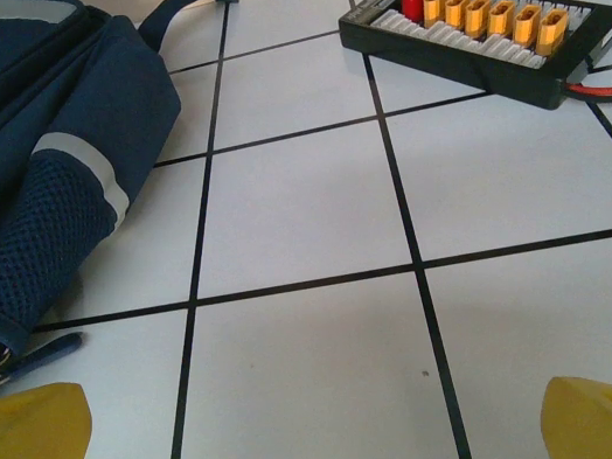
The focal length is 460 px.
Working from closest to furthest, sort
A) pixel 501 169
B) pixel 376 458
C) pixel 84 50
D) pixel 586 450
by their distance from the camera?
pixel 586 450, pixel 376 458, pixel 501 169, pixel 84 50

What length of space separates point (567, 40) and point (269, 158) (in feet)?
0.532

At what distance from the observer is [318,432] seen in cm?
16.0

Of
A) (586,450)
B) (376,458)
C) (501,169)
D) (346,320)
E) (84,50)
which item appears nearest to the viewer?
(586,450)

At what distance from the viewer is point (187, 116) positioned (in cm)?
29.8

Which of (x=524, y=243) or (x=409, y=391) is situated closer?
(x=409, y=391)

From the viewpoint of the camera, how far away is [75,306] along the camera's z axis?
21.9cm

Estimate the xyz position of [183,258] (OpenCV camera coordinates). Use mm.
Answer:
(-59, 14, 223)

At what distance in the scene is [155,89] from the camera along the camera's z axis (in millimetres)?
245

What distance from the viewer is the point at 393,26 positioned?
0.276m

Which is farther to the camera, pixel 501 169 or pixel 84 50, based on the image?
pixel 84 50

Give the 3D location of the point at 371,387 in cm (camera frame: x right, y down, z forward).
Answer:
(2.4, 5.7, 16.5)

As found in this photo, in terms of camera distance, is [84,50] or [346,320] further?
[84,50]

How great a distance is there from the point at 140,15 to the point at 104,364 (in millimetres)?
324

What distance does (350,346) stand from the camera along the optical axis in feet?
0.580

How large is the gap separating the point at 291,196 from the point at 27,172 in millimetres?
118

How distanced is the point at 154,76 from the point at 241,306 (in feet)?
0.445

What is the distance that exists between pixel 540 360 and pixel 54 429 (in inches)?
5.83

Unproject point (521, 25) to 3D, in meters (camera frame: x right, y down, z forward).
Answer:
(0.110, -0.104, 0.236)

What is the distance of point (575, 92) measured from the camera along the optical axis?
0.224 meters

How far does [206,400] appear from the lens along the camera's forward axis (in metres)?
0.176

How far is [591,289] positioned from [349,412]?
3.94 inches

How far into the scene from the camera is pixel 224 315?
19.8cm
